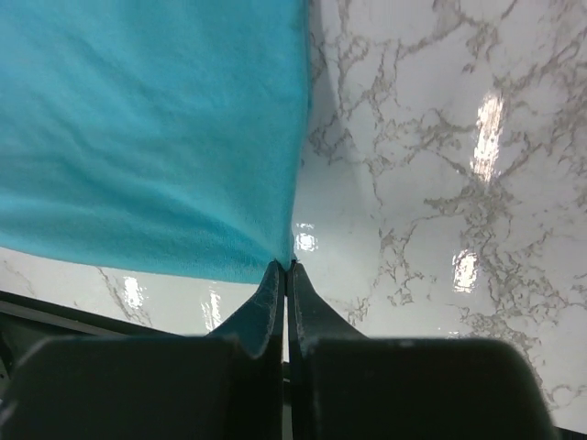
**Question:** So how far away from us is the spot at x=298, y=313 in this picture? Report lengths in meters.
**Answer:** ~0.09 m

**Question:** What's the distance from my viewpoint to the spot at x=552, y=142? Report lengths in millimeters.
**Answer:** ~135 mm

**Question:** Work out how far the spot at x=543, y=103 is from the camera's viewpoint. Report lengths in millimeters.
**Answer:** ~131 mm

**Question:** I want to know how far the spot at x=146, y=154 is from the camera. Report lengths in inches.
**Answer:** ~7 in

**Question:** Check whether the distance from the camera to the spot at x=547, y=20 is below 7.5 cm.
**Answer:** no

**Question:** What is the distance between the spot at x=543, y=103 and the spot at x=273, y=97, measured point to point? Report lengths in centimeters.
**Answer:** ~11 cm

